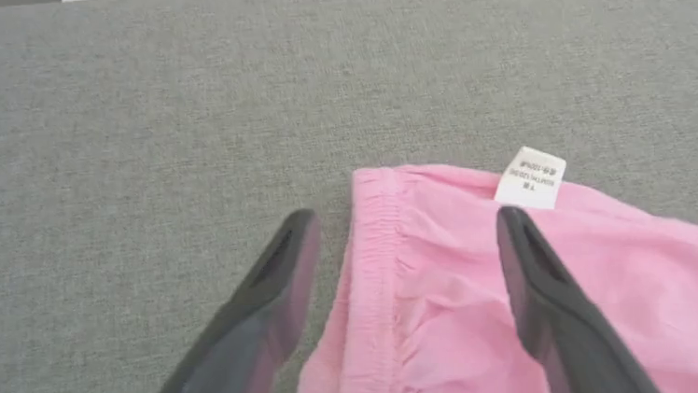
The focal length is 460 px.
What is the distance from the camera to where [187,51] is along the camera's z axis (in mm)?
254

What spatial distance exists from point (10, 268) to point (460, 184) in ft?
0.625

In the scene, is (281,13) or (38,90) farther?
(281,13)

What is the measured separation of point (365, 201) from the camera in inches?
7.37

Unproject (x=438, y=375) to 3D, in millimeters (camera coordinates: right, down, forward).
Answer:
(31, 62, 157)

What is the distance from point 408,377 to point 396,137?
11.5 centimetres

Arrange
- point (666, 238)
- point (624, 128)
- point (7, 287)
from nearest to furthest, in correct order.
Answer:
point (666, 238) → point (7, 287) → point (624, 128)

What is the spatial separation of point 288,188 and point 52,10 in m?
0.186

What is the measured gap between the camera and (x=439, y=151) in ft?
0.730

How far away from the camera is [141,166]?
0.716 ft

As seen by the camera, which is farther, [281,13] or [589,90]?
[281,13]

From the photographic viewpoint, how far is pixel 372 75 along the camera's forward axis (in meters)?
0.246

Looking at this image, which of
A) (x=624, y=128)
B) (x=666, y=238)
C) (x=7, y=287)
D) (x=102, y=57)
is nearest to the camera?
(x=666, y=238)

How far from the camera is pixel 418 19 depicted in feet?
0.889

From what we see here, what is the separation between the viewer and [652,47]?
264 millimetres

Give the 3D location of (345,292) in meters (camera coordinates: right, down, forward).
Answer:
(-0.001, 0.038, 0.182)

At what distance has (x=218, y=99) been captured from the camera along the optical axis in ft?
0.778

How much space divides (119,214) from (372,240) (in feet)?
0.368

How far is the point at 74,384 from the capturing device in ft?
0.583

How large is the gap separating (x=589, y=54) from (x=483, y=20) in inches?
2.61

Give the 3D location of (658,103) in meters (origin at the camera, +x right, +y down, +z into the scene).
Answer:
(0.175, -0.053, 0.241)

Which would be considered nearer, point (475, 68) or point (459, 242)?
point (459, 242)

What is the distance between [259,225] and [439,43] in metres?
0.147
